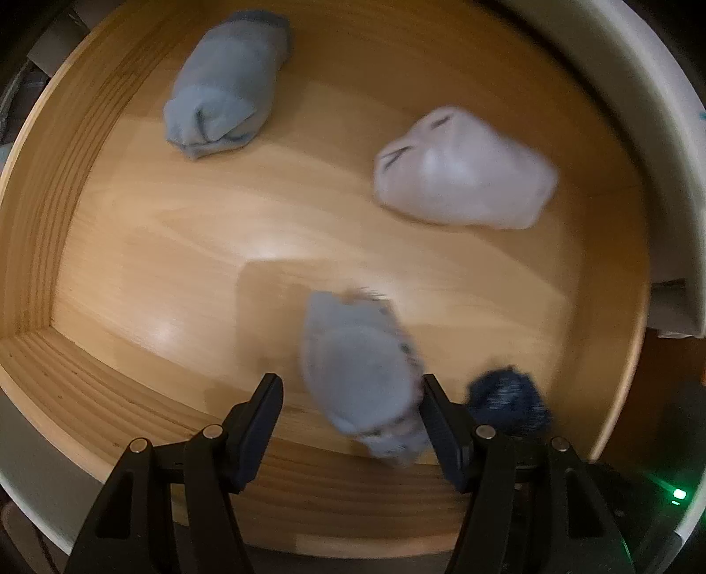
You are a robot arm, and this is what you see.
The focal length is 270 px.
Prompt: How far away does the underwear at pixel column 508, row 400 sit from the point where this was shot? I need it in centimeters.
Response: Around 14.1 centimeters.

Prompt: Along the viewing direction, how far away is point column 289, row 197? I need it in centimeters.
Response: Close to 13.2 centimeters.

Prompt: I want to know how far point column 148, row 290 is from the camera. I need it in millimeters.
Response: Approximately 121 millimeters.

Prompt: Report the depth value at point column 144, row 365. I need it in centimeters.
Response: It's about 12.3 centimeters away.

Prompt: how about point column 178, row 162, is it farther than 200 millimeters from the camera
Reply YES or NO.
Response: NO

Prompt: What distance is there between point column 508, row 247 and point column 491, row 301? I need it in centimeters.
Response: Just about 4.1 centimeters.

